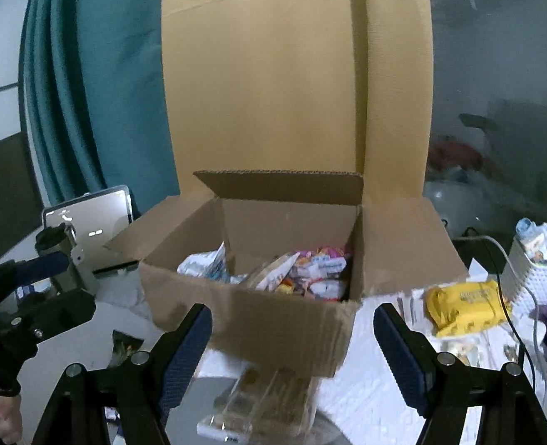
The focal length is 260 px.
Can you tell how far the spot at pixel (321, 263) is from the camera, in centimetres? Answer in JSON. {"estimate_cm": 39}
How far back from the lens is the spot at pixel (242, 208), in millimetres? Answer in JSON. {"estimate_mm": 487}
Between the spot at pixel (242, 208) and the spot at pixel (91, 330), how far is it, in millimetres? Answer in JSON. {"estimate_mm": 369}
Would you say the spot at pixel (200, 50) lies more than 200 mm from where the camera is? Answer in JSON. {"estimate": true}
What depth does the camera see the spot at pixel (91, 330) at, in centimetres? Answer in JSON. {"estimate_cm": 34}
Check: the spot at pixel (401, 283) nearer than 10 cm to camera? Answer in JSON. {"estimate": false}
